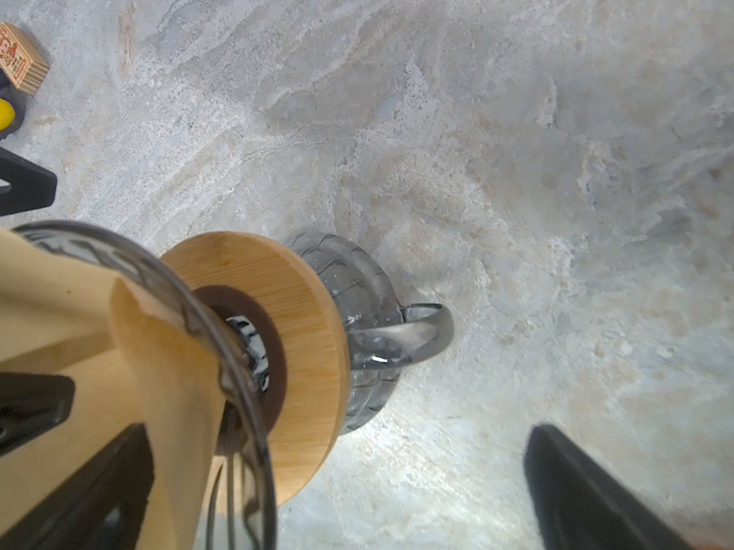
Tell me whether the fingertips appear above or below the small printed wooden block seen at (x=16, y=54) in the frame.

In the frame, the fingertips are below the small printed wooden block seen at (x=16, y=54).

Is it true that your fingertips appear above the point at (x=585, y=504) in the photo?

Yes.

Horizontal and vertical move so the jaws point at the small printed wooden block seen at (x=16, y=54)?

Correction is 11.0 inches left and 2.0 inches up.

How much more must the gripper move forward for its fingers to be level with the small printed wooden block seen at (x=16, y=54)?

It's 12.4 inches.

